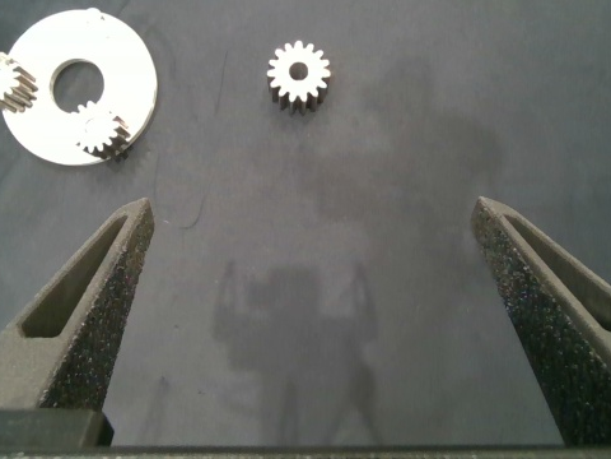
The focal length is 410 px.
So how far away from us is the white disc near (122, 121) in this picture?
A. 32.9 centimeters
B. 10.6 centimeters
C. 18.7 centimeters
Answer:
A
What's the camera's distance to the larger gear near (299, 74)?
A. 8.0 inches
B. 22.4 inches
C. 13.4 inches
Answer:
C
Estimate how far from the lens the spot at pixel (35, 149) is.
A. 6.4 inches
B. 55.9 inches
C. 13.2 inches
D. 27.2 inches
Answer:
C
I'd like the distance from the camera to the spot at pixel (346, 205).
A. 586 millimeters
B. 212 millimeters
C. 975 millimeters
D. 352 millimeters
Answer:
D
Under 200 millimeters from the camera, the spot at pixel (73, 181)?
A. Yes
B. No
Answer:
B
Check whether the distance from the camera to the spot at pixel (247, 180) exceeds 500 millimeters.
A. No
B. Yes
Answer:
A
